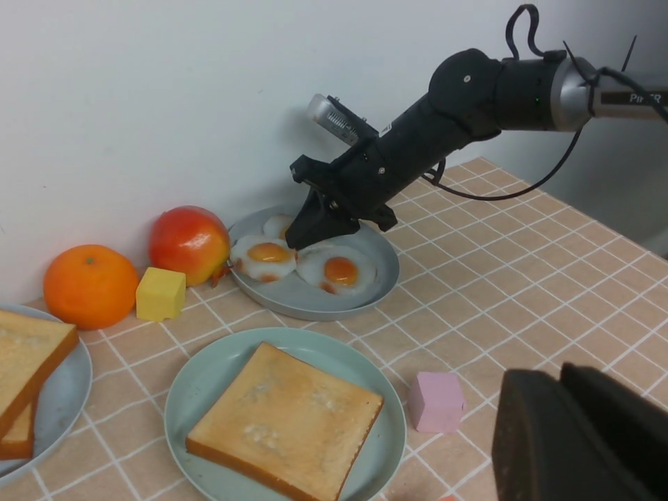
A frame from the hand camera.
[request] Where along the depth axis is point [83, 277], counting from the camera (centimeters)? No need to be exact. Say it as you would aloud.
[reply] Fifty-three centimetres
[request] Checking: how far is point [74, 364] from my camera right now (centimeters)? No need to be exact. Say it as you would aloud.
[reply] Fifty centimetres
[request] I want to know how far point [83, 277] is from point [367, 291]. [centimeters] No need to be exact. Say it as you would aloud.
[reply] Twenty-eight centimetres
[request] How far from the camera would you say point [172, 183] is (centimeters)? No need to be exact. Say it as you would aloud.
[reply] Sixty-one centimetres
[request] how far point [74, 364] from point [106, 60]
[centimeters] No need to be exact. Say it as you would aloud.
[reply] Twenty-five centimetres
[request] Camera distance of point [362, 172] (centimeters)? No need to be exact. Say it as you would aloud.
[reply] Fifty-nine centimetres
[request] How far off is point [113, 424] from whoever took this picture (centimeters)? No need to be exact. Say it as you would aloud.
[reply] Forty-nine centimetres
